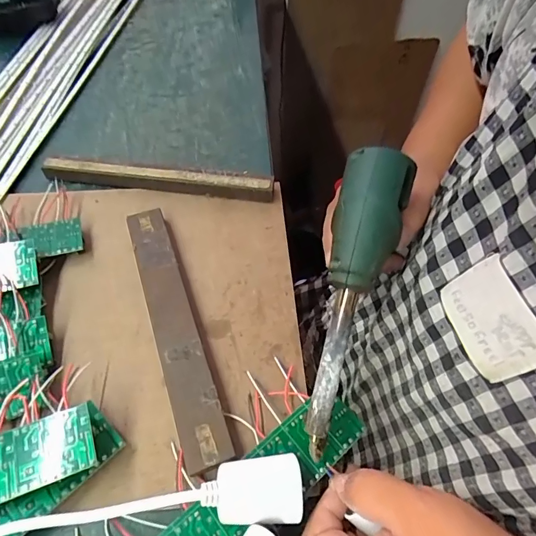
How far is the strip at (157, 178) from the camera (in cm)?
37.1
